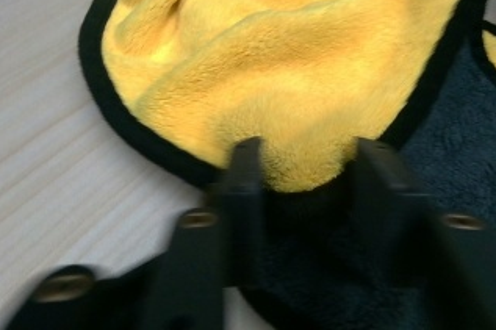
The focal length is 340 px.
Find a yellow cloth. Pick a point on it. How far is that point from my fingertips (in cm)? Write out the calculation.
Where the fingertips would meet: at (307, 165), depth: about 11.4 cm
Yellow cloth: at (269, 46), depth: about 13.2 cm
Forward = object depth - fingertip depth = 13.2 - 11.4 = 1.8 cm
Right of the fingertips: about -1.3 cm
Down from the fingertips: about -4.5 cm
Straight-line distance = sqrt(forward^2 + right^2 + down^2) = sqrt(1.8^2 + (-1.3)^2 + (-4.5)^2) = 5.0 cm
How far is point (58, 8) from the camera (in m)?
0.21
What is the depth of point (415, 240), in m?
0.07
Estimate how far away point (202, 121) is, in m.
0.13
